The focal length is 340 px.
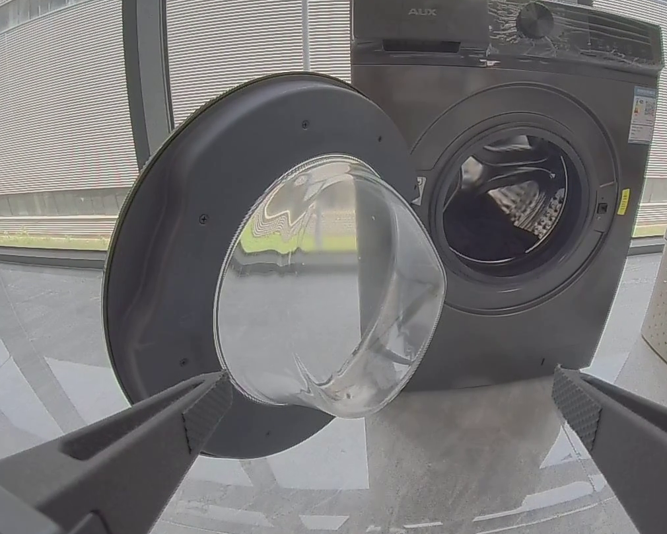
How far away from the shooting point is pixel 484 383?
0.771 metres

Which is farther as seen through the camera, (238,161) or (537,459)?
(537,459)

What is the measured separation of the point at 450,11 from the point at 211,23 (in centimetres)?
95.1

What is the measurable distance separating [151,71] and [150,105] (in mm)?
119

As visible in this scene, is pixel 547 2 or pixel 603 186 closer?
pixel 547 2

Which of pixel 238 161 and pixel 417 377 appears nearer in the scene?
pixel 238 161

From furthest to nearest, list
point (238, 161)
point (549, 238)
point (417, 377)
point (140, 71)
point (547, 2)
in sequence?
point (140, 71)
point (417, 377)
point (549, 238)
point (547, 2)
point (238, 161)

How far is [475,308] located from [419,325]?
0.947 ft

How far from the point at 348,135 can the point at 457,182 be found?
0.334 m

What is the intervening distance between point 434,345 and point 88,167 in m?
1.398

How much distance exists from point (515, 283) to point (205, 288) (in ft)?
1.926

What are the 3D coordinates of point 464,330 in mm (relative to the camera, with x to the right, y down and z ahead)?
(270, 140, 692)

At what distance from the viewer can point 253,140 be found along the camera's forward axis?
0.882 feet

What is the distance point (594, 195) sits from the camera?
531 mm

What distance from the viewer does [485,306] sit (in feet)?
2.171

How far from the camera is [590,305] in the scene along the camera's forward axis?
25.50 inches

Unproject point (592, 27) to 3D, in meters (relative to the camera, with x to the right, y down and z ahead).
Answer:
(0.422, -0.384, 0.376)

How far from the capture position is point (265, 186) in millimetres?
294

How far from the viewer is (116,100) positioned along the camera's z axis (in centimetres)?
104.9

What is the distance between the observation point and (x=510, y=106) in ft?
1.541

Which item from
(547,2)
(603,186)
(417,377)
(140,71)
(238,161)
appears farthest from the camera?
(140,71)

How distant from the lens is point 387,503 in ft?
1.925

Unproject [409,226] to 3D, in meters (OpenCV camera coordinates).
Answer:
(0.093, -0.049, 0.412)
